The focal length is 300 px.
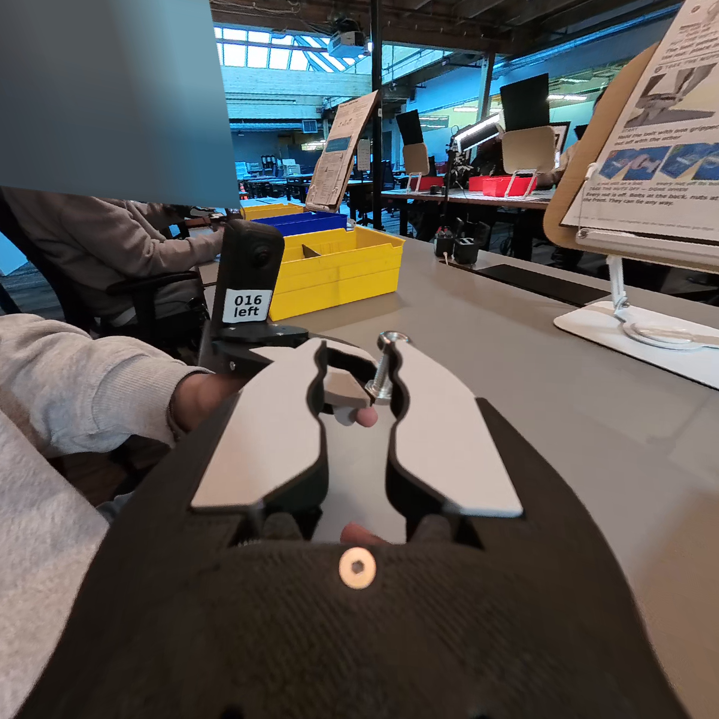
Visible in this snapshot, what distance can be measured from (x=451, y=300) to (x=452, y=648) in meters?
0.591

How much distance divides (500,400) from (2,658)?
1.294ft

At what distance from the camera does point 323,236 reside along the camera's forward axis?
707 millimetres

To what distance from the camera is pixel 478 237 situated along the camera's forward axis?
784mm

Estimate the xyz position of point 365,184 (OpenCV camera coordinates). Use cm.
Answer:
(8.4, -238.5, 411.0)

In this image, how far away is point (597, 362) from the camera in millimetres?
391

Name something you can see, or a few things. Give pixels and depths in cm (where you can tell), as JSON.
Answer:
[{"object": "yellow bin", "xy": [338, 272], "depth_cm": 54.7}, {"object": "bolt", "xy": [383, 369]}, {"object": "printed sheet", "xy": [642, 163], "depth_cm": 35.2}]

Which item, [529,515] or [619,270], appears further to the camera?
[619,270]

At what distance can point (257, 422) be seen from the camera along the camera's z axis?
0.277 feet

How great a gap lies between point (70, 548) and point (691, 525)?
449 mm

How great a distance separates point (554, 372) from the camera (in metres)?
0.377

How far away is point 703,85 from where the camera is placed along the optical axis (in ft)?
1.047

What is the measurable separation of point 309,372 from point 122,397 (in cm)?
26.5

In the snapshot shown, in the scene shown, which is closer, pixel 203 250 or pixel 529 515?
pixel 529 515

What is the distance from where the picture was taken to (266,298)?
267 millimetres

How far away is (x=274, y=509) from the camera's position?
6.5 cm

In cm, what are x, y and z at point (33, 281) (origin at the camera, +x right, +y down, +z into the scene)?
(-345.4, -82.3, 319.6)

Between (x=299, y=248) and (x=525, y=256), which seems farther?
(x=525, y=256)
